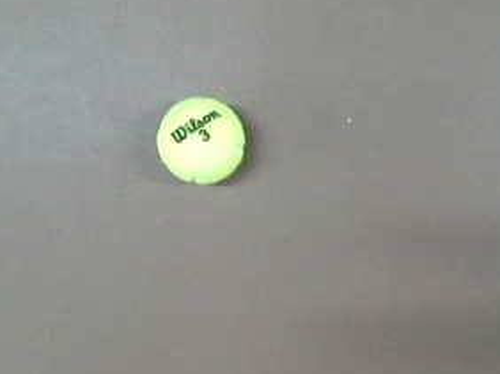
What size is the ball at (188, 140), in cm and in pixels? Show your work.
True span ≈ 6.7 cm
Edge pixels: (156, 140), (243, 140)
Apparent span = 243 - 156 = 87 px
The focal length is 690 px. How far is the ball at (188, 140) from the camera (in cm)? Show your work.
Distance from the camera = focal length × true span / apparent span = 690 × 6.7 / 87 = 53.1 cm
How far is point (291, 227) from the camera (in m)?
0.60
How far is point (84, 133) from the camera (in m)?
0.58
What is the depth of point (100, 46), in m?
0.57
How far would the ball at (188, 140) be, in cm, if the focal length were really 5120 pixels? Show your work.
Distance from the camera = focal length × true span / apparent span = 5120 × 6.7 / 87 = 394.3 cm
